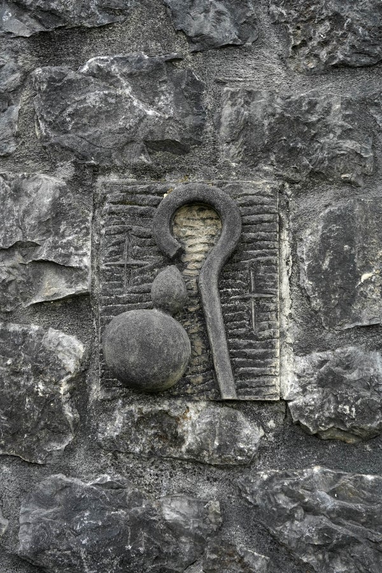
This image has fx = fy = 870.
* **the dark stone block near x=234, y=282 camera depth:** 1.56 m
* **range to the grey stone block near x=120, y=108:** 1.63 m
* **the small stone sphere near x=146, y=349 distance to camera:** 1.45 m
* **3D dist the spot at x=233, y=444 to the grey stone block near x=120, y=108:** 0.66 m
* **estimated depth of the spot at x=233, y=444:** 1.53 m
